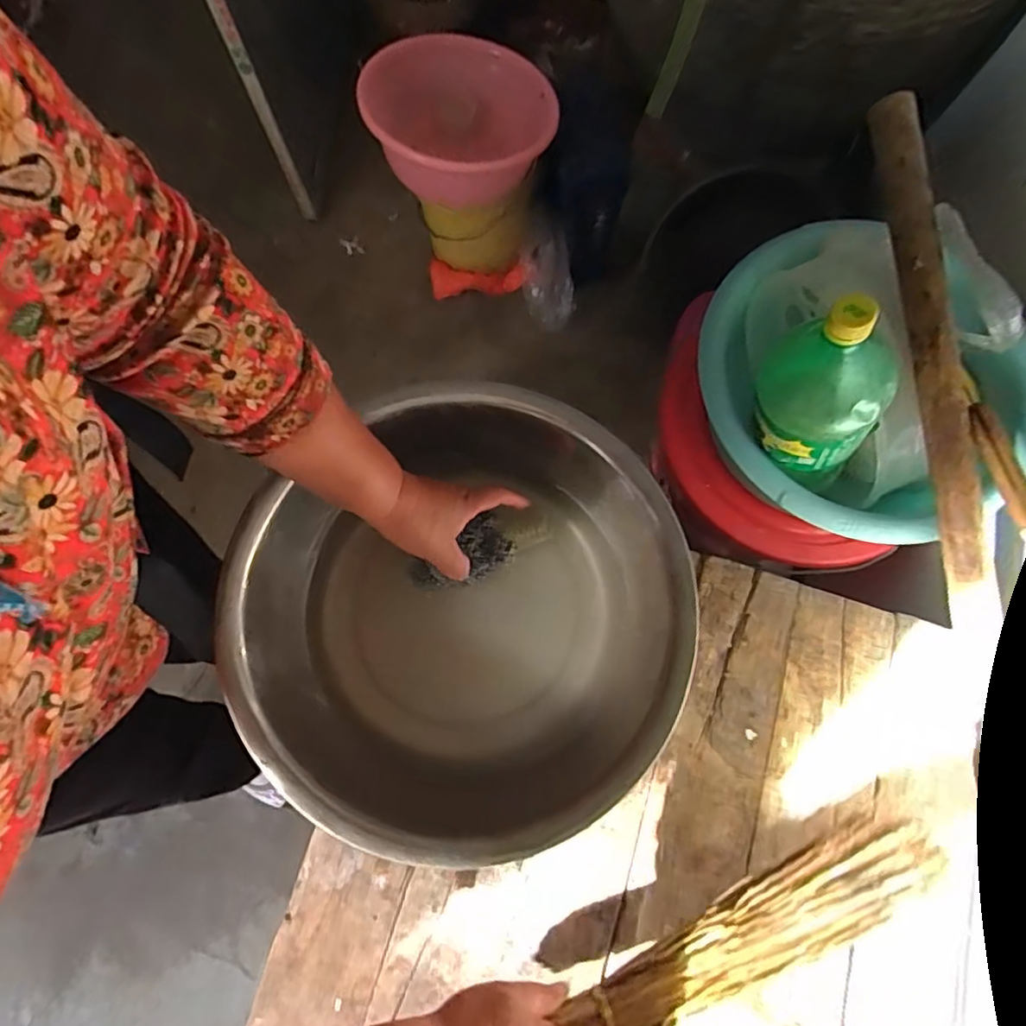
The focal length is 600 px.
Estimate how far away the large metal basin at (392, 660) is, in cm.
53.4
